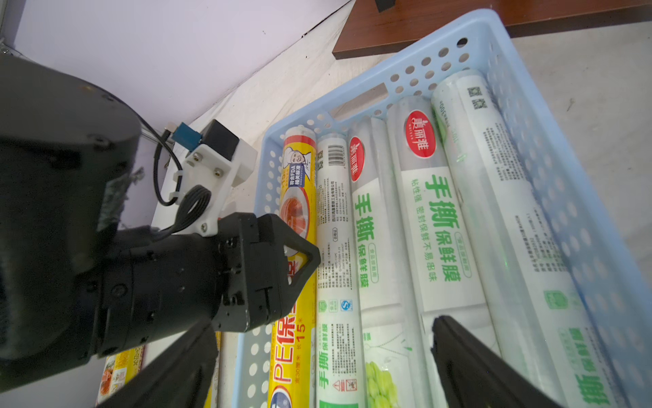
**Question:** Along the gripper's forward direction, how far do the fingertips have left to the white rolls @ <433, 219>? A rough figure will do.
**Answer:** 97 mm

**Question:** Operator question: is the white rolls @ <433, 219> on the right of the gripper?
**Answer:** yes

